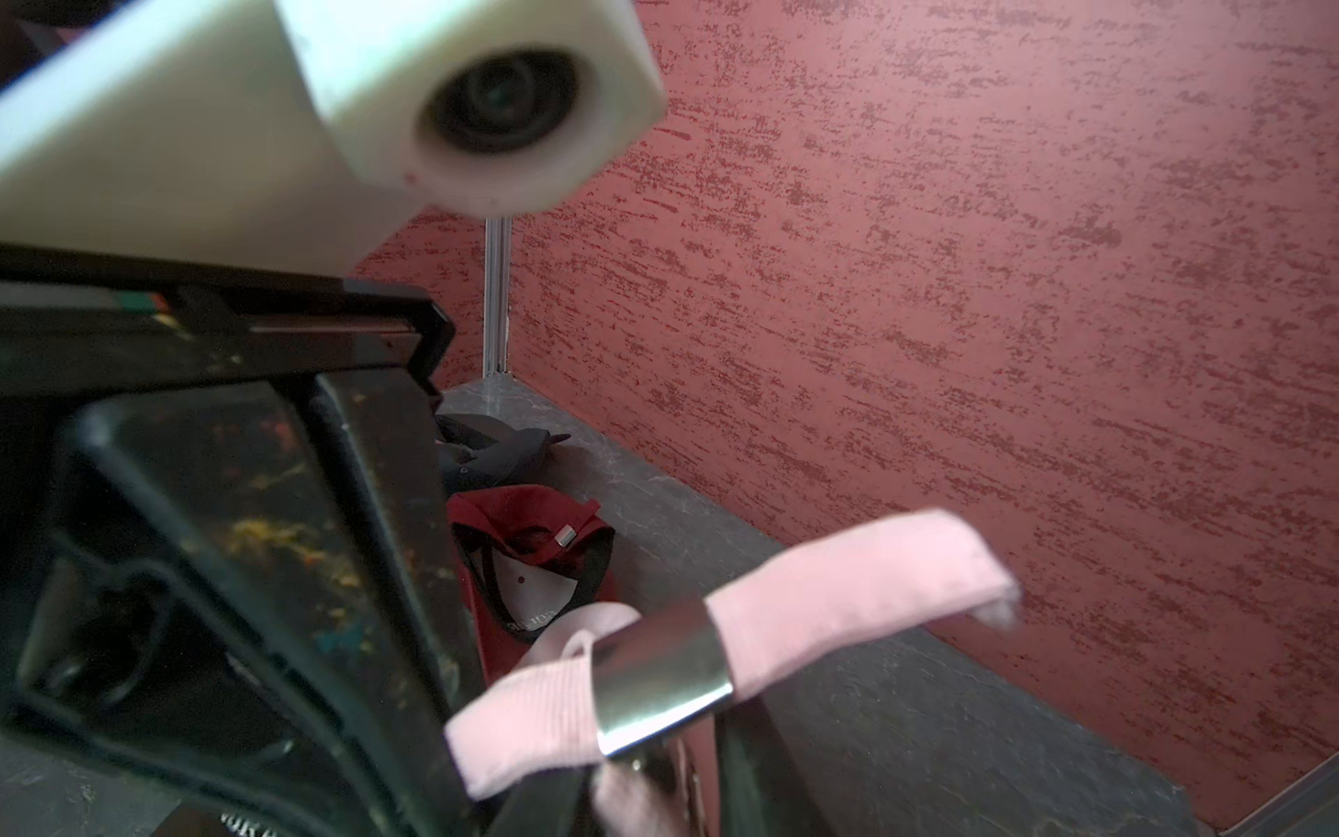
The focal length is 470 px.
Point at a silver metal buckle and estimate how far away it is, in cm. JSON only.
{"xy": [657, 664], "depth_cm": 7.0}
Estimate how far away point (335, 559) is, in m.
0.067
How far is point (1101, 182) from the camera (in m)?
0.409
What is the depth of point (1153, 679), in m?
0.483
